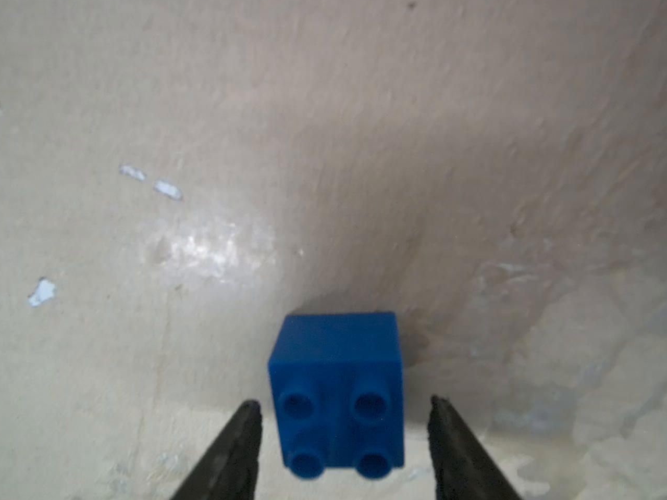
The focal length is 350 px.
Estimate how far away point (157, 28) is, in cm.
8.2
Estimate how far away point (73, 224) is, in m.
0.098
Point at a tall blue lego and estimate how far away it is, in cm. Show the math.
Position in the image: (336, 365)
Opposite edges: (273, 399), (402, 395)
Apparent size = √((402 - 273)² + (399 - 395)²) = 129 px
Actual size ≈ 3.0 cm
Depth = focal length × actual size / apparent size = 350 × 3.0 / 129 = 8.1 cm
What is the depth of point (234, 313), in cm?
10.2
